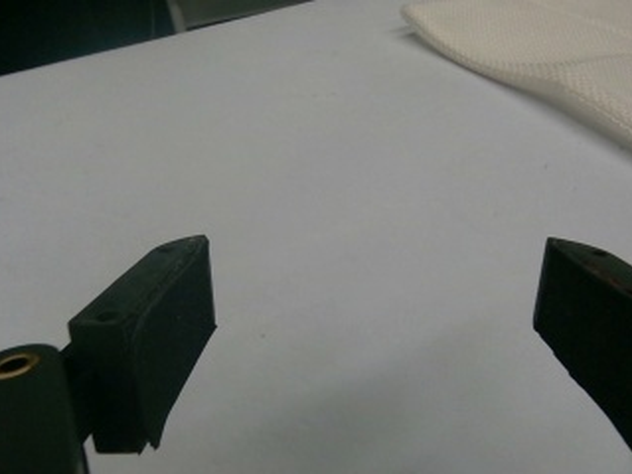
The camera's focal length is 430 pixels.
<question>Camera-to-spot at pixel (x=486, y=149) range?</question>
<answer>9.9 in, roughly.</answer>
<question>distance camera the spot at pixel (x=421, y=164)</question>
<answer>9.7 in from the camera.</answer>
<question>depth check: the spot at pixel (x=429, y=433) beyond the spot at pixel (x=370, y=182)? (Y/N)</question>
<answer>N</answer>
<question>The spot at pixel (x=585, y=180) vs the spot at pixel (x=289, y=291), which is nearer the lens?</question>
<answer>The spot at pixel (x=289, y=291).</answer>
